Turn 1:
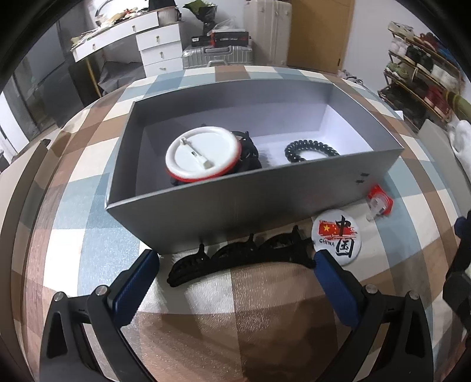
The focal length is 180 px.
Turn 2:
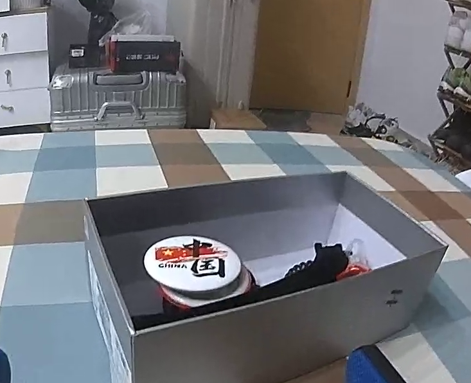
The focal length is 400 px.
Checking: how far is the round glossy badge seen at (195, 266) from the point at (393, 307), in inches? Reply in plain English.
The distance of the round glossy badge seen at (195, 266) from the point at (393, 307) is about 4.5 inches.

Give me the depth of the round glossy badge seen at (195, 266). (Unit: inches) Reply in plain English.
The depth of the round glossy badge seen at (195, 266) is 6.5 inches.

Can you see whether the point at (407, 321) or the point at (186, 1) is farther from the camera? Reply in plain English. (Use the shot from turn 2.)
Measured from the camera, the farther of the point at (407, 321) and the point at (186, 1) is the point at (186, 1).

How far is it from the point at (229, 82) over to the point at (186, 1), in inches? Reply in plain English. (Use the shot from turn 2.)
Measured in 3D, the distance from the point at (229, 82) to the point at (186, 1) is 14.9 inches.

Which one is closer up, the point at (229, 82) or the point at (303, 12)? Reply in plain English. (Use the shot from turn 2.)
Between the point at (229, 82) and the point at (303, 12), the one closer to the camera is the point at (229, 82).

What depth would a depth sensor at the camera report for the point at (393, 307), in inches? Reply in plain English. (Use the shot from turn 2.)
In camera coordinates, the point at (393, 307) has a depth of 7.9 inches.

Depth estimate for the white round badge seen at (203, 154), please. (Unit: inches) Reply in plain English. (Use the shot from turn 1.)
In camera coordinates, the white round badge seen at (203, 154) has a depth of 3.6 inches.

